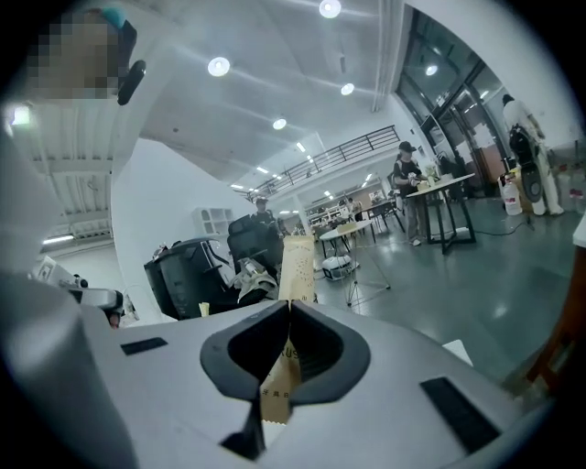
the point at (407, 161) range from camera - 1520 millimetres
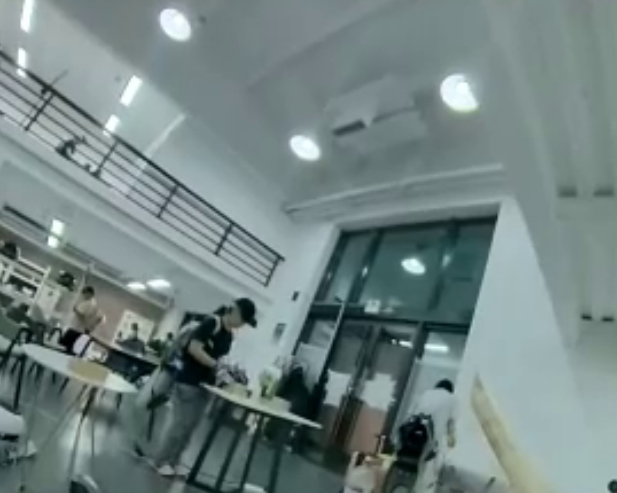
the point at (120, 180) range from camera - 6296 millimetres
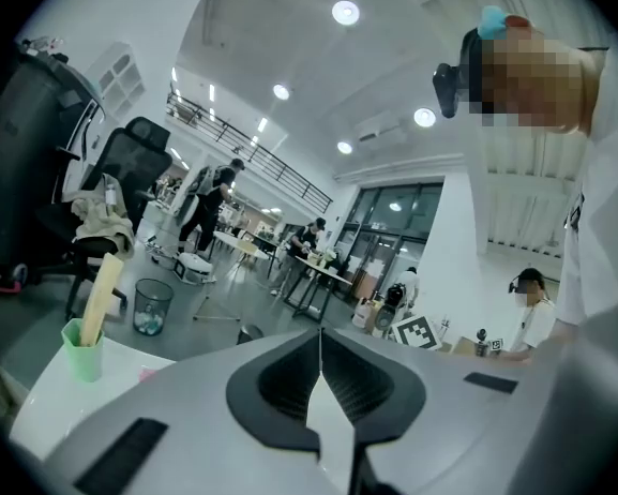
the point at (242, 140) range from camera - 5303 millimetres
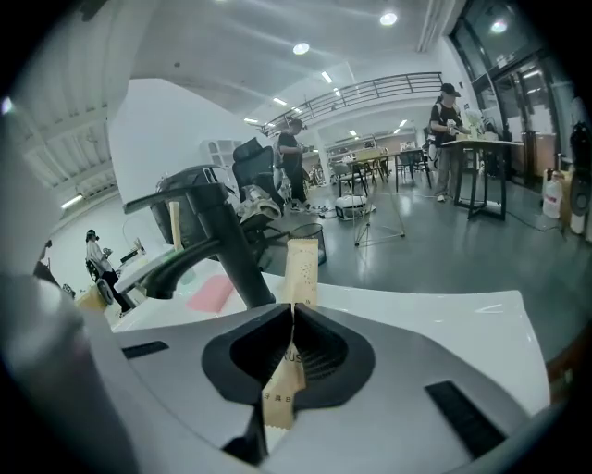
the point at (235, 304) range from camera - 224 millimetres
